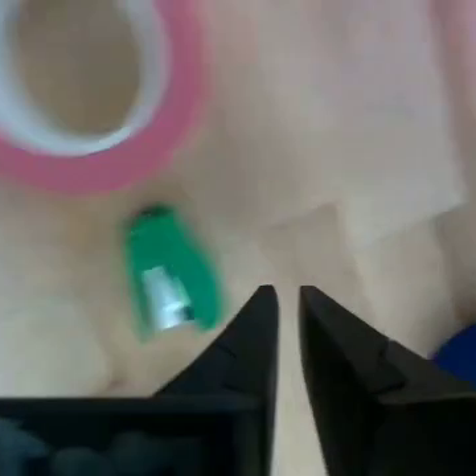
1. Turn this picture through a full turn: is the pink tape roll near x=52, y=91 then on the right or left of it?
Left.
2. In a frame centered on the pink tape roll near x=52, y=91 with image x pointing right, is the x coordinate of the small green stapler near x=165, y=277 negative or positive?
Positive.
